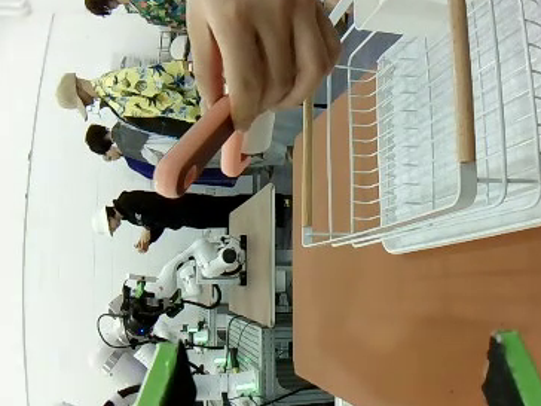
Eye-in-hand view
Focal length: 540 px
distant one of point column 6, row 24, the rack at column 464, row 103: Point column 6, row 24
